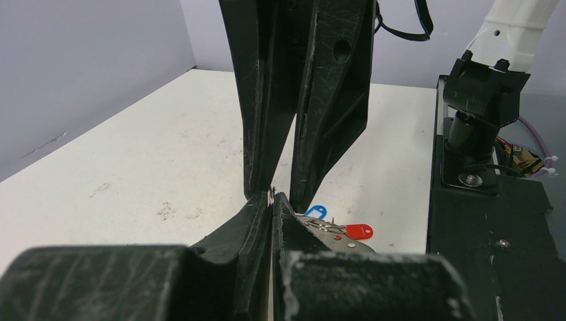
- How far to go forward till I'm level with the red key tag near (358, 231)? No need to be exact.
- 0.08 m
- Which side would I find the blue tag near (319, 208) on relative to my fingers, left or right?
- Right
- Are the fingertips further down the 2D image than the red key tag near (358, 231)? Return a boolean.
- False
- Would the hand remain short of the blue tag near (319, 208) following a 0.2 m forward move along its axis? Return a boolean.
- False
